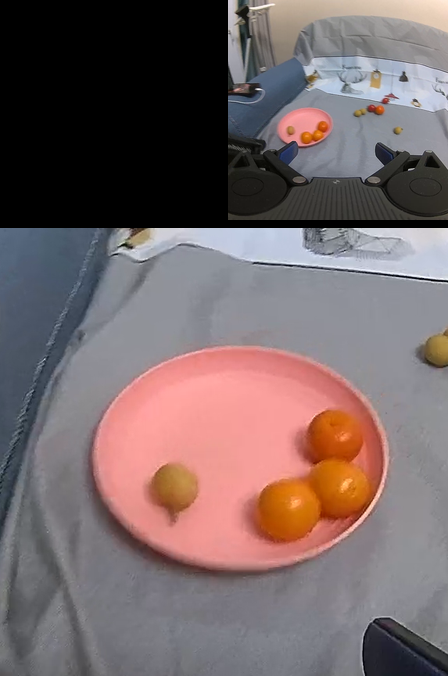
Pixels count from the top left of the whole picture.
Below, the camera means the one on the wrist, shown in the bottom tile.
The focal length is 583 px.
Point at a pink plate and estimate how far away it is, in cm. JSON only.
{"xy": [194, 398], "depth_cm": 43.6}
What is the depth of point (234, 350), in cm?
44.6
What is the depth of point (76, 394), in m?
0.433
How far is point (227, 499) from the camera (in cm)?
38.1
